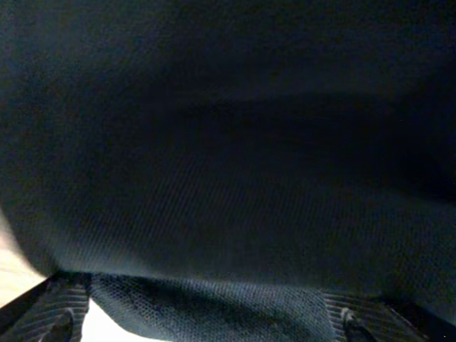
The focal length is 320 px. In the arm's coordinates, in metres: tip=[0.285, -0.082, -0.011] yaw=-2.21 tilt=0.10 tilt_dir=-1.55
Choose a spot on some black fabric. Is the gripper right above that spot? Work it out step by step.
Black fabric: pixel (192, 127)
Where the gripper would land: (204, 279)
Gap right in the image ≈ -0.004 m
Gap up in the image ≈ 0.047 m
Image right, in the arm's axes = (cos(yaw), sin(yaw)) = (cos(-2.21), sin(-2.21)) = (-0.597, -0.803)
Image up, in the arm's axes = (-sin(yaw), cos(yaw)) = (0.803, -0.597)
Move = gap right × image right + gap up × image up = -0.004 × (-0.597, -0.803) + 0.047 × (0.803, -0.597) = (0.040, -0.025) m
New position = tip + move = (0.285, -0.082) + (0.040, -0.025) = (0.325, -0.107) m
Distance to move = √(0.040² + (-0.025)²) = 0.047 m
Lined up (within 0.02 m)? 0.047 ≥ 0.02, so no
